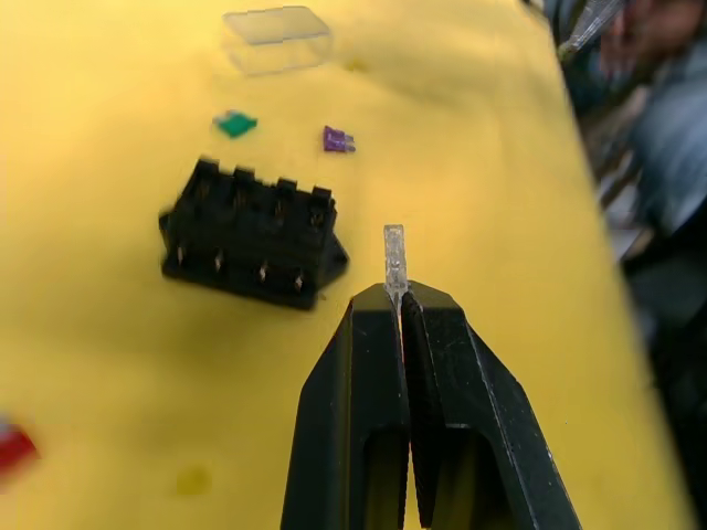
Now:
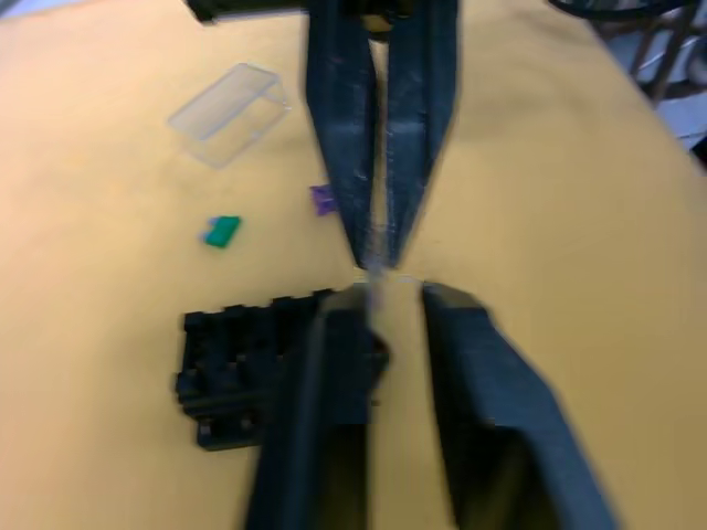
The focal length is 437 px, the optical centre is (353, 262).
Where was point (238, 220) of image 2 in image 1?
[253, 122]
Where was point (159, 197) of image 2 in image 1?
[188, 73]
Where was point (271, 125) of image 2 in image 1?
[306, 66]
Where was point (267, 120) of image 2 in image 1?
[305, 61]
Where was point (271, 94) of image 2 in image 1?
[317, 42]
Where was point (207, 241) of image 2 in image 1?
[221, 125]
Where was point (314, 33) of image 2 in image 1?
moved
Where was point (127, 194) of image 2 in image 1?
[158, 58]
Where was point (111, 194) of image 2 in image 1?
[142, 51]
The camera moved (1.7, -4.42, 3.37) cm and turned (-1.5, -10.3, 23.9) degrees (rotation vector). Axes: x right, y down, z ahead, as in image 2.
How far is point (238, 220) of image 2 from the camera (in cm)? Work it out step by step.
Same point in image 1: (253, 122)
Lens distortion: small
Corrected for the turn = (253, 122) rotated by (1.5, 10.3, -23.9) degrees = (282, 150)
Shift in y = 150 − 220 = -70 px
Pixels from centre = 150 − 262 = -112 px
Depth = (focal length × move down − pixels from centre × move ahead) ÷ shift = (437 × (-4.42) − (-112) × 3.37) ÷ (-70) = (-1931.54 − (-377.44)) ÷ (-70) = -1554.1 ÷ (-70) = 22.2 cm
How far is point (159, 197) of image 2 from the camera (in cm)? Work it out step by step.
Same point in image 1: (188, 73)
Lens distortion: small
Corrected for the turn = (188, 73) rotated by (1.5, 10.3, -23.9) degrees = (210, 135)
Shift in y = 135 − 197 = -62 px
Pixels from centre = 135 − 262 = -127 px
Depth = (focal length × move down − pixels from centre × move ahead) ÷ shift = (437 × (-4.42) − (-127) × 3.37) ÷ (-62) = (-1931.54 − (-427.99)) ÷ (-62) = -1503.55 ÷ (-62) = 24.3 cm
